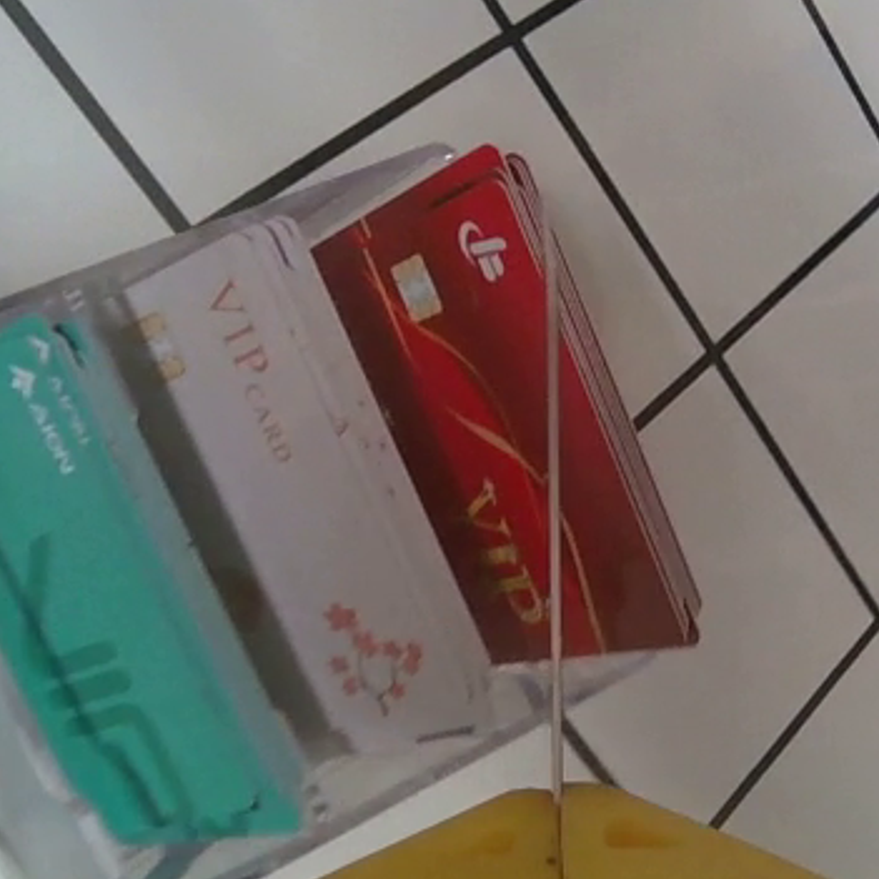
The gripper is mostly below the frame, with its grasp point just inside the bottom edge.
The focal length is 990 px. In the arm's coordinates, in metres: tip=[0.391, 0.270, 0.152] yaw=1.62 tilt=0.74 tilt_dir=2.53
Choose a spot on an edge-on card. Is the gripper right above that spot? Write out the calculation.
Edge-on card: pixel (554, 544)
Going straight down, the gripper lands at: (305, 729)
Offset right in the image: about 0.039 m
Offset up in the image: about 0.031 m
Image right, in the arm's axes = (cos(yaw), sin(yaw)) = (cos(1.62), sin(1.62)) = (-0.049, 0.999)
Image up, in the arm's axes = (-sin(yaw), cos(yaw)) = (-0.999, -0.049)
Move = offset right * image right + offset up * image up = 0.039 * (-0.049, 0.999) + 0.031 * (-0.999, -0.049) = (-0.033, 0.037) m
New position = tip + move = (0.391, 0.270) + (-0.033, 0.037) = (0.358, 0.307) m
Distance to move = sqrt((-0.033)^2 + 0.037^2) = 0.050 m
Lined up (within 0.02 m)? 0.050 >= 0.02, so no
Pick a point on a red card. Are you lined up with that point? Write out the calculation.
Red card: pixel (477, 394)
Going straight down, the gripper lands at: (305, 729)
Offset right in the image: about 0.028 m
Offset up in the image: about 0.058 m
Image right, in the arm's axes = (cos(yaw), sin(yaw)) = (cos(1.62), sin(1.62)) = (-0.049, 0.999)
Image up, in the arm's axes = (-sin(yaw), cos(yaw)) = (-0.999, -0.049)
Move = offset right * image right + offset up * image up = 0.028 * (-0.049, 0.999) + 0.058 * (-0.999, -0.049) = (-0.059, 0.025) m
New position = tip + move = (0.391, 0.270) + (-0.059, 0.025) = (0.332, 0.295) m
Distance to move = sqrt((-0.059)^2 + 0.025^2) = 0.064 m
Lined up (within 0.02 m)? 0.064 >= 0.02, so no
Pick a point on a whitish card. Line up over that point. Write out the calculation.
Whitish card: pixel (276, 469)
Going straight down, the gripper lands at: (305, 729)
Offset right in the image: about -0.006 m
Offset up in the image: about 0.044 m
Image right, in the arm's axes = (cos(yaw), sin(yaw)) = (cos(1.62), sin(1.62)) = (-0.049, 0.999)
Image up, in the arm's axes = (-sin(yaw), cos(yaw)) = (-0.999, -0.049)
Move = offset right * image right + offset up * image up = -0.006 * (-0.049, 0.999) + 0.044 * (-0.999, -0.049) = (-0.044, -0.008) m
New position = tip + move = (0.391, 0.270) + (-0.044, -0.008) = (0.347, 0.262) m
Distance to move = sqrt((-0.044)^2 + (-0.008)^2) = 0.045 m
Lined up before the move (within 0.02 m)? 0.045 >= 0.02, so no
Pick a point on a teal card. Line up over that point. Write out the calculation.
Teal card: pixel (63, 619)
Going straight down, the gripper lands at: (305, 729)
Offset right in the image: about -0.037 m
Offset up in the image: about 0.020 m
Image right, in the arm's axes = (cos(yaw), sin(yaw)) = (cos(1.62), sin(1.62)) = (-0.049, 0.999)
Image up, in the arm's axes = (-sin(yaw), cos(yaw)) = (-0.999, -0.049)
Move = offset right * image right + offset up * image up = -0.037 * (-0.049, 0.999) + 0.020 * (-0.999, -0.049) = (-0.018, -0.038) m
New position = tip + move = (0.391, 0.270) + (-0.018, -0.038) = (0.373, 0.232) m
Distance to move = sqrt((-0.018)^2 + (-0.038)^2) = 0.042 m
Lined up before the move (within 0.02 m)? 0.042 >= 0.02, so no
